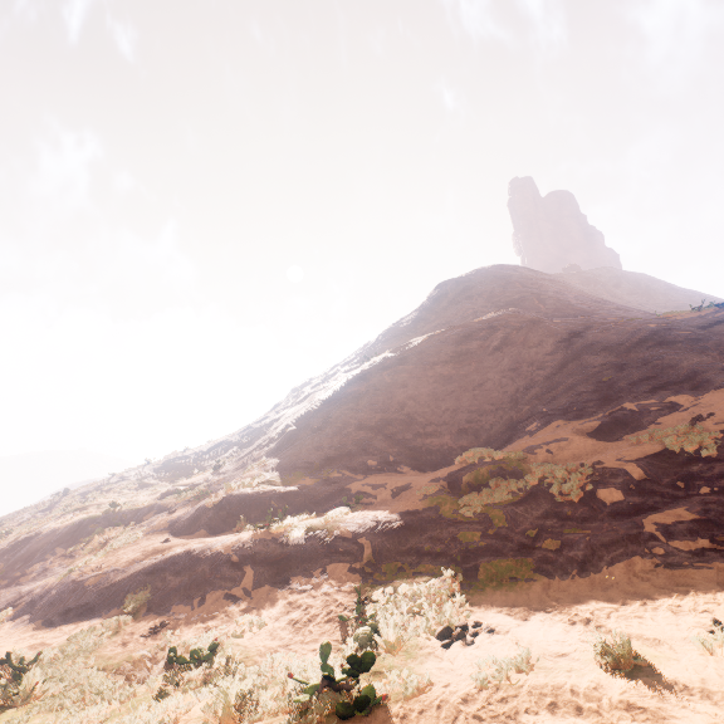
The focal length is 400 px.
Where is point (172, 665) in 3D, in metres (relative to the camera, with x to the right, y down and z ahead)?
(-3.08, 4.98, 6.65)

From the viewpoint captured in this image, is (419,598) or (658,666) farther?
(419,598)

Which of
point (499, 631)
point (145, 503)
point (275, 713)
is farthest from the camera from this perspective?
point (145, 503)

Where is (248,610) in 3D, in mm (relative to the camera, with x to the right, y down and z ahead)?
(-2371, 5233, 8496)

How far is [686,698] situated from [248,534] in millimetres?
10060

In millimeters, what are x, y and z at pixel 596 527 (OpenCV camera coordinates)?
(4516, 3189, 7518)

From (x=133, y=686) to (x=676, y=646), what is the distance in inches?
297

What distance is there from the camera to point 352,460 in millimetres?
15709

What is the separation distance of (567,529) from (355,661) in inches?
204

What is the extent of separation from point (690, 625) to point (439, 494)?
6.00 metres

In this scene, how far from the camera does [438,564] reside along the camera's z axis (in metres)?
8.01

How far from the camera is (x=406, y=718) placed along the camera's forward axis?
4.21 m

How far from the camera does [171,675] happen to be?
6475mm

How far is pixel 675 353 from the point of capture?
13.1 metres

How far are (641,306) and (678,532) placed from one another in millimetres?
53016

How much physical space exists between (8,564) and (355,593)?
65.2 feet

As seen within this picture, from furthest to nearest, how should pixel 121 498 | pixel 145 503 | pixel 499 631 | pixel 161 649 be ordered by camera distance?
1. pixel 121 498
2. pixel 145 503
3. pixel 161 649
4. pixel 499 631

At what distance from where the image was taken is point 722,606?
4975mm

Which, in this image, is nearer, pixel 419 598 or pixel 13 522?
pixel 419 598

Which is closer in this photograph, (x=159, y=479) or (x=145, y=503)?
(x=145, y=503)

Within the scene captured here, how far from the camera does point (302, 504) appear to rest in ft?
44.7

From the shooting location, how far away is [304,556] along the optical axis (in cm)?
974

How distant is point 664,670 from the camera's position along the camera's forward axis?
13.1 ft
